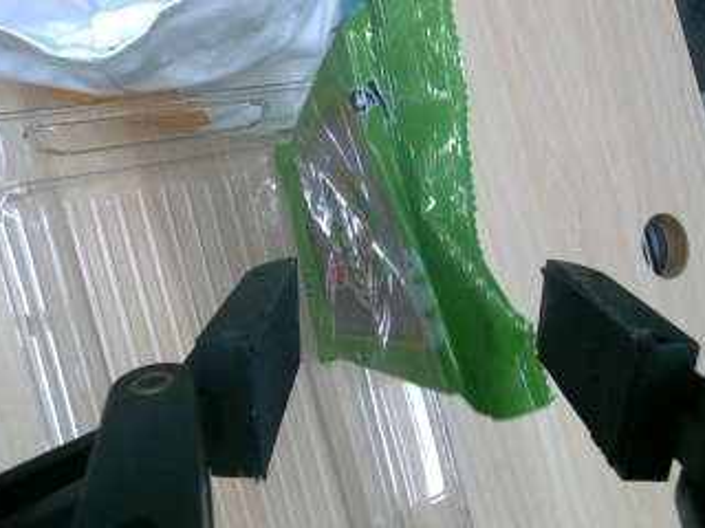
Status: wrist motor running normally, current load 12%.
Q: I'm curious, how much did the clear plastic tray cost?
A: I can't tell what the tray cost from a photo.
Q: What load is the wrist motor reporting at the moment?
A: The wrist motor is reporting a load of 12%.
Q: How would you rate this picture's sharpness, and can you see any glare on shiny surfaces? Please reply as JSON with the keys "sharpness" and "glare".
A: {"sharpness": "slightly soft", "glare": true}
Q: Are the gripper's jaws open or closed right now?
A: Open
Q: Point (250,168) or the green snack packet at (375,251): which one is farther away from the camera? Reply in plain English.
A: Point (250,168), I'd say.
